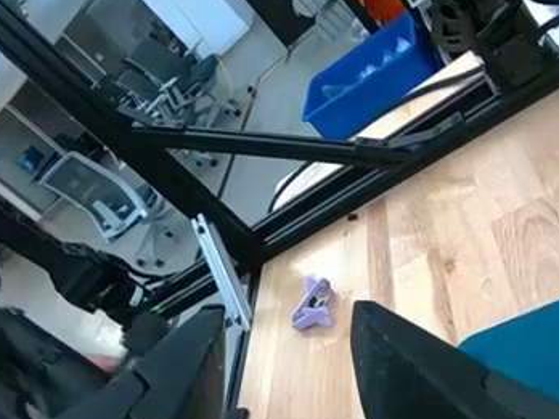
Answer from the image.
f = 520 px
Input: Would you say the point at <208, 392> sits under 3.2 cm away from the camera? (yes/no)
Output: No.
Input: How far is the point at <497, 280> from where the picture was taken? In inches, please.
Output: 15.8 in.
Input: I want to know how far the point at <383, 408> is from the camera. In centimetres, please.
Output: 8.8 cm.
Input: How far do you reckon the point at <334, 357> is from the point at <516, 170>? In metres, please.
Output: 0.227 m.
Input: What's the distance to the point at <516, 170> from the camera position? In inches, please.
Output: 18.5 in.
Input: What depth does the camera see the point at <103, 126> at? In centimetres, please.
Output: 56.5 cm.
